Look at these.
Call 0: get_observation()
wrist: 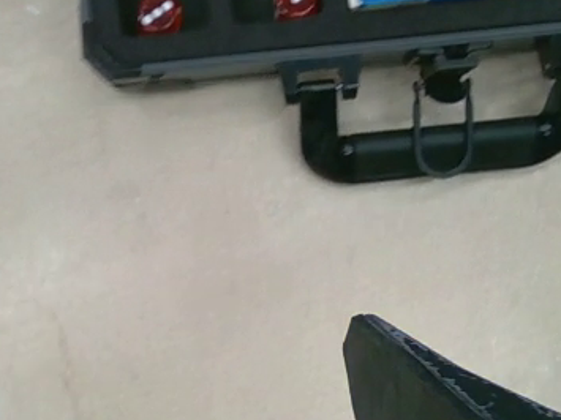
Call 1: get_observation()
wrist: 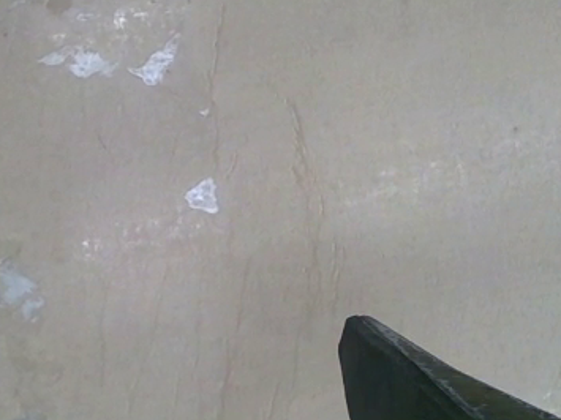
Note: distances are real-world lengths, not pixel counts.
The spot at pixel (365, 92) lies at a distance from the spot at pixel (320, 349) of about 0.126 meters.
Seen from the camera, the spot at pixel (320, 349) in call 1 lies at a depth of 0.335 meters.
